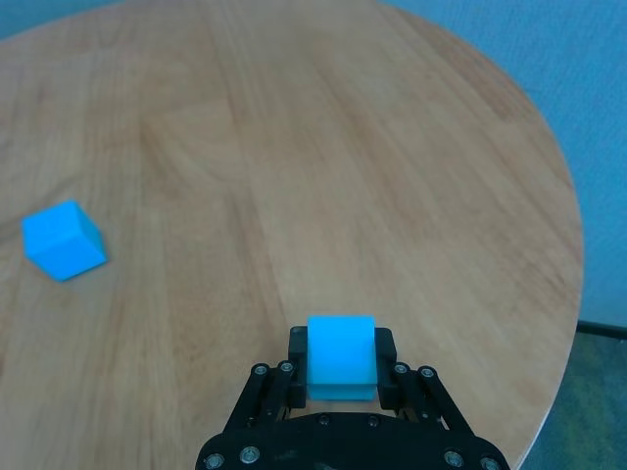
<question>Is the breadth of the light blue block at (64, 244) smaller than 3 cm?
(A) Yes
(B) No</question>
<answer>B</answer>
